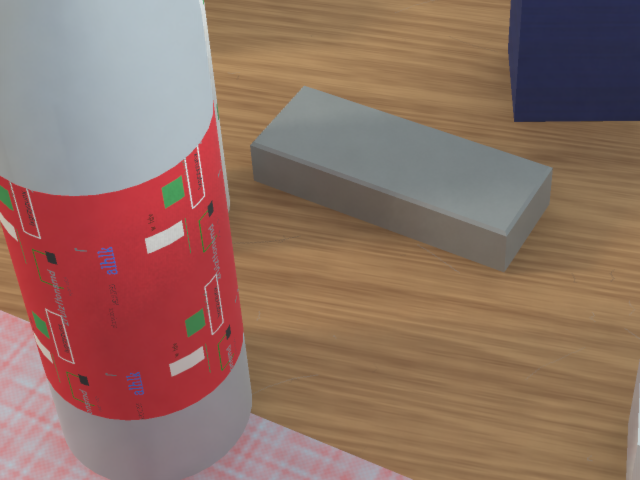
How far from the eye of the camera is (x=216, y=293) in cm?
47.6

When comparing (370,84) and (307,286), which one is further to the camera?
(370,84)

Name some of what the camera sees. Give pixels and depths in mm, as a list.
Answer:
- block (403, 176): 603 mm

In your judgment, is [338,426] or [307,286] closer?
[338,426]

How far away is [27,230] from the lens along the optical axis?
0.43m

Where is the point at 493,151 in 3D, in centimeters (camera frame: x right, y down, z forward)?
(7.7, -3.9, 61.1)

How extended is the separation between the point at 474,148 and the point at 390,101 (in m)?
0.08

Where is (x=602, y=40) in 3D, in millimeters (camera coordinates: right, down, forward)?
(128, -90, 625)

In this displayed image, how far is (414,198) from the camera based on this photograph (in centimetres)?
59.2

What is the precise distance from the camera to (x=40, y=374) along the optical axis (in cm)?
56.3

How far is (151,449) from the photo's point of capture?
50.7cm

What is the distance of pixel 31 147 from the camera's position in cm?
40.5

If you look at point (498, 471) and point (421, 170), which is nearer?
point (498, 471)

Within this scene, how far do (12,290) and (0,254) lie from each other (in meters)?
0.02

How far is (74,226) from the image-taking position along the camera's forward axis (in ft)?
1.40

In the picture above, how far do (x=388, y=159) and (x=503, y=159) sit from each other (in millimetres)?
50

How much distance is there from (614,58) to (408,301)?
154 mm

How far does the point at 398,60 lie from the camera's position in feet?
2.30
